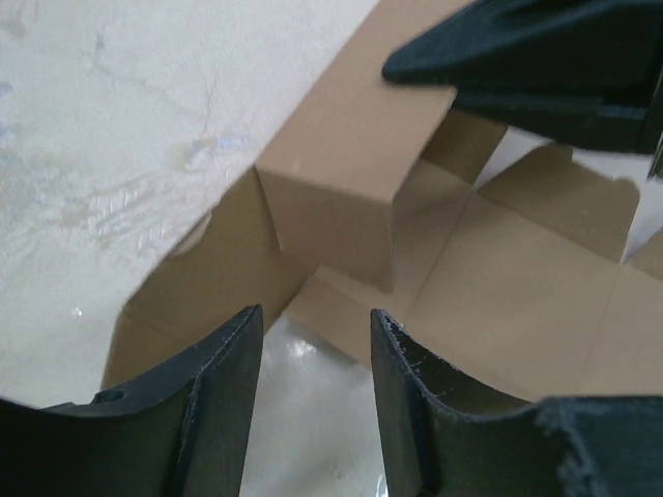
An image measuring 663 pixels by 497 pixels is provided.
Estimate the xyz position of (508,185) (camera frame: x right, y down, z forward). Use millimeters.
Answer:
(104, -40, 246)

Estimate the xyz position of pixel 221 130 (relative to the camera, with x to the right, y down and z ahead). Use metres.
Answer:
(-0.078, -0.081, 0.269)

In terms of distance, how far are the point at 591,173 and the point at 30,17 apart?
39.8 cm

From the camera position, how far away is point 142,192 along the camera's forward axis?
25.1 cm

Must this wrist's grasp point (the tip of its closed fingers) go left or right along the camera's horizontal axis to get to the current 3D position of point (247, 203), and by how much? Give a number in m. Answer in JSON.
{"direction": "left", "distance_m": 0.026}

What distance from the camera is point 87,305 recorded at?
224mm

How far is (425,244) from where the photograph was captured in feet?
0.81

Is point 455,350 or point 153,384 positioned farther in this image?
point 455,350

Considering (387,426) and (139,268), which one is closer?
(387,426)

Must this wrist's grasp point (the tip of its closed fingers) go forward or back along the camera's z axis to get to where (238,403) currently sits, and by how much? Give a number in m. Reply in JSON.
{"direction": "back", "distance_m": 0.037}

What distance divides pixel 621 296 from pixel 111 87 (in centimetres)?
35.9

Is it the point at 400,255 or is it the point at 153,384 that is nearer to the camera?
the point at 153,384

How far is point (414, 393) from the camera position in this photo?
0.251 feet

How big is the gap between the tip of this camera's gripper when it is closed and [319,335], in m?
0.08

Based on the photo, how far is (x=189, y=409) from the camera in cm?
7.4

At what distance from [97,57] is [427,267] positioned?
10.83 inches

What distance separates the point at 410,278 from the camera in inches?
9.36

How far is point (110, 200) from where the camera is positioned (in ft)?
0.81

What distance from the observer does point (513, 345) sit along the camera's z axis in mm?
226

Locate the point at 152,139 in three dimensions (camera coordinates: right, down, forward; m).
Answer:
(-0.122, -0.074, 0.265)

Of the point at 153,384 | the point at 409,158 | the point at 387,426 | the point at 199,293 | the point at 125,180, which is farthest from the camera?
the point at 125,180

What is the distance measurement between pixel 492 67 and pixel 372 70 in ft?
0.15

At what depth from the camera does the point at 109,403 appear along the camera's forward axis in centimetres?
6.8

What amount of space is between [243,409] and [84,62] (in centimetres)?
29.1

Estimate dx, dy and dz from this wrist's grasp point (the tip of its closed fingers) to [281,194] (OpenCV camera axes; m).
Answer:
(-0.013, -0.046, 0.002)

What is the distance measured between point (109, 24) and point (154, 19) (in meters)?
0.03

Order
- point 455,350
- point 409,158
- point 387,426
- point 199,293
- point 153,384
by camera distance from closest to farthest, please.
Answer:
point 153,384 → point 387,426 → point 409,158 → point 199,293 → point 455,350
